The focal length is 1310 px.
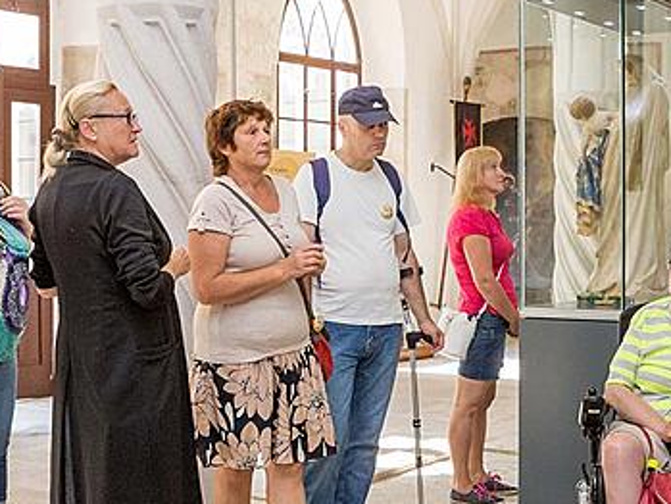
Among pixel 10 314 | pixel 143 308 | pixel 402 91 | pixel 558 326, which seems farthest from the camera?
pixel 402 91

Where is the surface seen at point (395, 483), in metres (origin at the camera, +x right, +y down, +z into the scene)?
(0.33, 1.27, 7.19)

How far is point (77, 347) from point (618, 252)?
2.92 meters

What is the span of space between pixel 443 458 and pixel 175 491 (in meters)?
4.11

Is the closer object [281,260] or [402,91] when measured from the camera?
[281,260]

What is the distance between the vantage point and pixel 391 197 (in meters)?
5.13

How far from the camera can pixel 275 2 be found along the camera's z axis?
15.2 m

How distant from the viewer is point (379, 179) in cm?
514

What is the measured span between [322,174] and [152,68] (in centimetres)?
118

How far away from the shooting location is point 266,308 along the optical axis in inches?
176

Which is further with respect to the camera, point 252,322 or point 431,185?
point 431,185

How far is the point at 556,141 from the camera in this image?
20.5 feet

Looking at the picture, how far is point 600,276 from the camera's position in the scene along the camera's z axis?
6.07 meters

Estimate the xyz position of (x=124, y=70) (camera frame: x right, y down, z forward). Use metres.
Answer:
(-0.91, -0.79, 5.78)

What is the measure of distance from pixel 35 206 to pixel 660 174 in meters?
3.22

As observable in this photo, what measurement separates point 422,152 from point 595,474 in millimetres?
13413

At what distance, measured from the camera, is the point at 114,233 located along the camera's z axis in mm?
3897

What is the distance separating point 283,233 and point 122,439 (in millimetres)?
954

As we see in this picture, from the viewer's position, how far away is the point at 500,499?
21.8 ft

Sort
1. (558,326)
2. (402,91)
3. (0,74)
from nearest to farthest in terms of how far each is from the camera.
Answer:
(558,326), (0,74), (402,91)

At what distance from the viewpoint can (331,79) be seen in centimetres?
1650

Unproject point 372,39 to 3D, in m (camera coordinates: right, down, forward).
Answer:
(0.49, -2.78, 17.17)

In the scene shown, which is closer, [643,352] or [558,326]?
[643,352]
